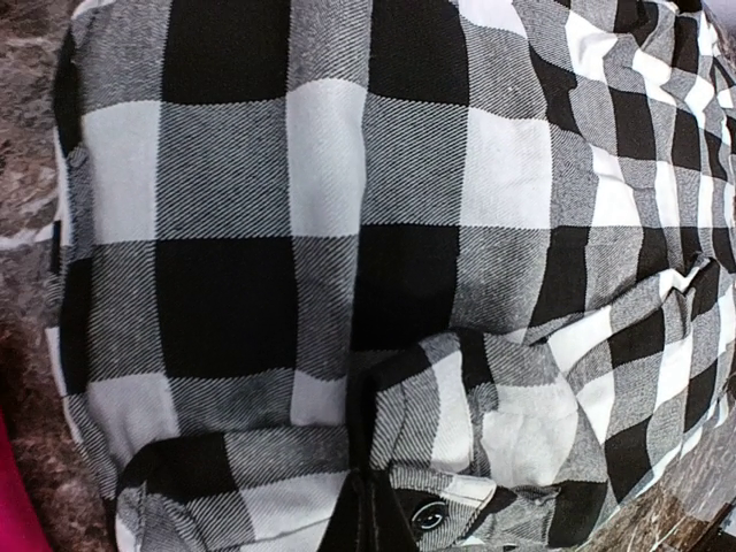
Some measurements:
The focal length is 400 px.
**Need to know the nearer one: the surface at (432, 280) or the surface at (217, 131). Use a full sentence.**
Of the two, the surface at (432, 280) and the surface at (217, 131), the one nearest the camera is the surface at (217, 131).

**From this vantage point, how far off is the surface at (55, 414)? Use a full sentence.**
From the viewpoint of this photo, the surface at (55, 414) is 3.8 inches away.

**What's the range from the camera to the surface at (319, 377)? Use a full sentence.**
The surface at (319, 377) appears at a camera distance of 4.3 inches.

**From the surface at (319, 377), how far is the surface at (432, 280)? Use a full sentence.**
The direct distance between the surface at (319, 377) and the surface at (432, 280) works out to 1.9 inches.

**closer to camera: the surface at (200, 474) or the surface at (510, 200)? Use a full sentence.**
In this photo, of the surface at (200, 474) and the surface at (510, 200), the one closer to the camera is the surface at (200, 474).

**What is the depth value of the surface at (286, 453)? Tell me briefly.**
The depth of the surface at (286, 453) is 4.3 inches.

